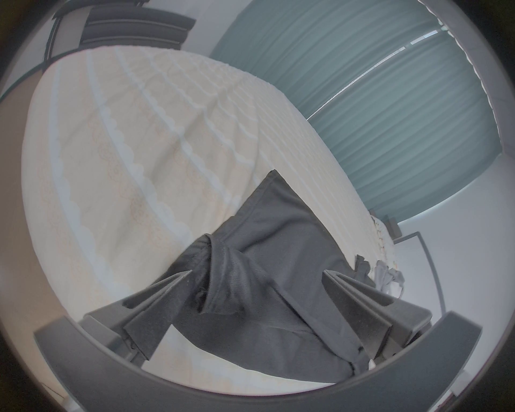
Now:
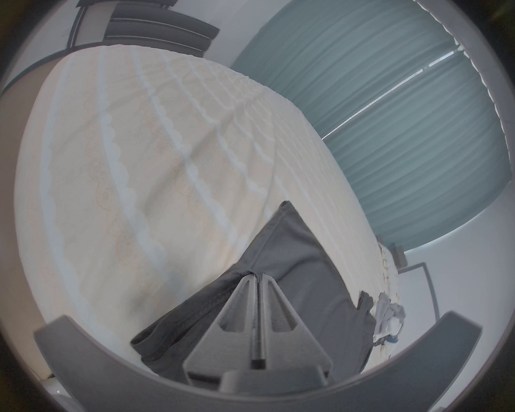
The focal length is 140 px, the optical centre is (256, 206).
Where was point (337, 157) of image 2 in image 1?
[324, 136]
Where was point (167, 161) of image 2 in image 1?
[165, 140]
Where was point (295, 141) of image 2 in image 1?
[278, 121]
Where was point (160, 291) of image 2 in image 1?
[169, 243]
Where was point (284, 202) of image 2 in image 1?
[270, 171]
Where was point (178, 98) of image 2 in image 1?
[166, 90]
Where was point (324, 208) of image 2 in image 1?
[311, 179]
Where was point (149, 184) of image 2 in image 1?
[153, 159]
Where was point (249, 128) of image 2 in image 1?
[233, 111]
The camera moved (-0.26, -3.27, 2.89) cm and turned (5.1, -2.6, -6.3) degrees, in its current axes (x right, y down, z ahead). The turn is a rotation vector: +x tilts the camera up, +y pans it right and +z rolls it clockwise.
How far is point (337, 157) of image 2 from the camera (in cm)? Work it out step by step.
Same point in image 1: (324, 136)
Lens distortion: too large to triangulate
Estimated depth ≈ 131.2 cm
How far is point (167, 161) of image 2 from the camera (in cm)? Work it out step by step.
Same point in image 1: (165, 140)
Lens distortion: too large to triangulate
Estimated depth ≈ 13.3 cm
